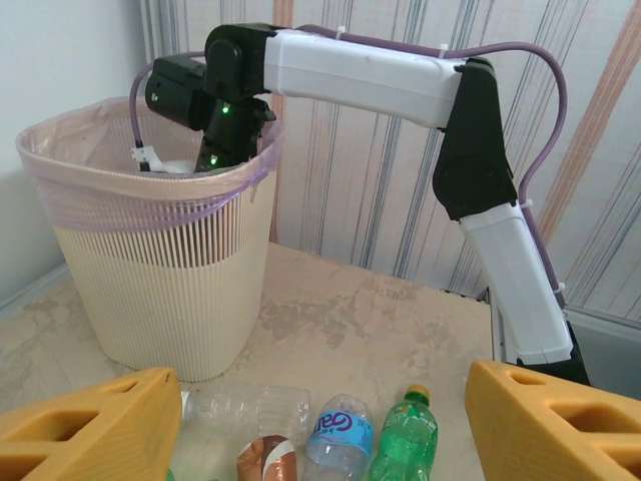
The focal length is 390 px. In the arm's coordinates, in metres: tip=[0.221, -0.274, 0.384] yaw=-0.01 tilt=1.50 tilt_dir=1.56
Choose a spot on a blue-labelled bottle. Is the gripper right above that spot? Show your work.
Blue-labelled bottle: pixel (341, 437)
Spot straight below the gripper: below the image
Error right in the image ≈ 0.051 m
Error up in the image ≈ 0.189 m
Image right, in the arm's axes = (cos(yaw), sin(yaw)) = (cos(-0.01), sin(-0.01)) = (1.000, -0.010)
Image up, in the arm's axes = (-sin(yaw), cos(yaw)) = (0.010, 1.000)
Move = error right × image right + error up × image up = 0.051 × (1.000, -0.010) + 0.189 × (0.010, 1.000) = (0.053, 0.188) m
New position = tip + move = (0.221, -0.274) + (0.053, 0.188) = (0.274, -0.086) m
Distance to move = √(0.053² + 0.188²) = 0.195 m
Lined up (within 0.02 m)? 0.195 ≥ 0.02, so no
